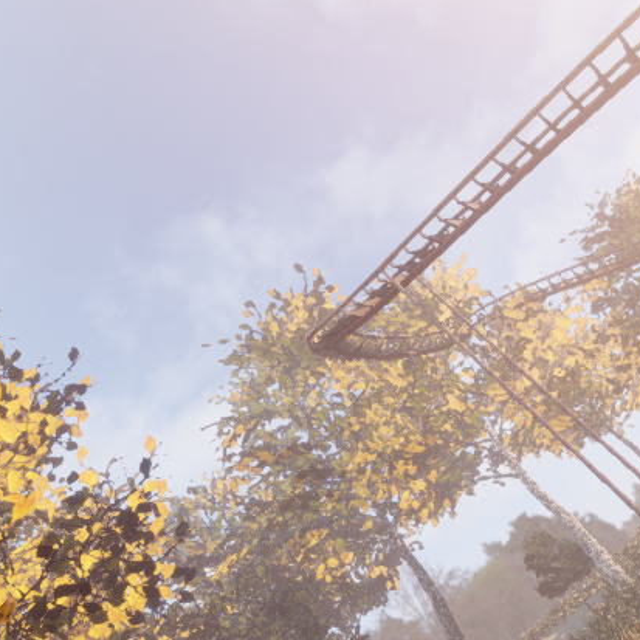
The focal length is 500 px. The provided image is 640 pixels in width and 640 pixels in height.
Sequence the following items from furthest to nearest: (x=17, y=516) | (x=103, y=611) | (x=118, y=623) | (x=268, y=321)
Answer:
(x=268, y=321)
(x=118, y=623)
(x=103, y=611)
(x=17, y=516)

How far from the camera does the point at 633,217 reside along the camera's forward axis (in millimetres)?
38899

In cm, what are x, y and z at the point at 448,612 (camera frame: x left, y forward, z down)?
(-1078, 4111, 2459)

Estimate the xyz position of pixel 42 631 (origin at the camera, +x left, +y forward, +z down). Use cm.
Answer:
(1043, 1826, 1175)

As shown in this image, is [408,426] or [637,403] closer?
[408,426]

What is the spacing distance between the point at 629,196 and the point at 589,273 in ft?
26.3

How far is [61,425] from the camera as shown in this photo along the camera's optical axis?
103ft

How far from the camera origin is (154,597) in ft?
69.3

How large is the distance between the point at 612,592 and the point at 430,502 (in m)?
15.4

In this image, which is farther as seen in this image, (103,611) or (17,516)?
(103,611)

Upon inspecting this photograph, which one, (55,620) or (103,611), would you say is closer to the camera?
(55,620)

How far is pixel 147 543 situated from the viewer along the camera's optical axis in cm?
2283

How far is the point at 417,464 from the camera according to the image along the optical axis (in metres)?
43.3

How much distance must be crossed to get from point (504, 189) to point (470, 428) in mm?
31570

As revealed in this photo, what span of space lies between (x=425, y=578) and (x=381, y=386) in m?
17.1

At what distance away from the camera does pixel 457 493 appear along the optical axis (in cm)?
4795

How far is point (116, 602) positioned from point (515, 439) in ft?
124

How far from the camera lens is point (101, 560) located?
863 inches

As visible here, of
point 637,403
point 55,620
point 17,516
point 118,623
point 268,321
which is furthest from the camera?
point 268,321

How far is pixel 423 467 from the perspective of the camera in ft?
135

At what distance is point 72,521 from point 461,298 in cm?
4042

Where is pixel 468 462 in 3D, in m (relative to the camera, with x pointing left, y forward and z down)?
(-15.72, 52.27, 15.17)

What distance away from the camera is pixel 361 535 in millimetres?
55631
